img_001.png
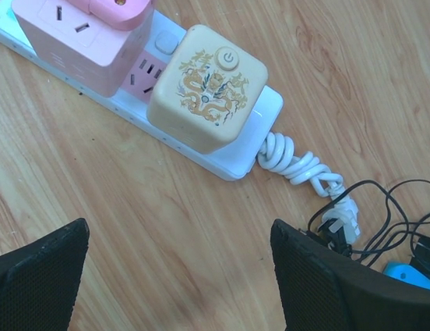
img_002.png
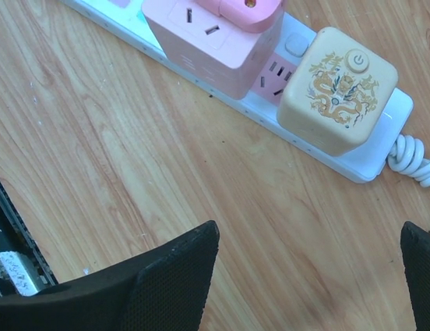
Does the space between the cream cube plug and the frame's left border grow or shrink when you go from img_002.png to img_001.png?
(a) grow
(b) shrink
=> b
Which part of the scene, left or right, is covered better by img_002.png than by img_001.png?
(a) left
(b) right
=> a
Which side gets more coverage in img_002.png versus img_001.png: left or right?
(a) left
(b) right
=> a
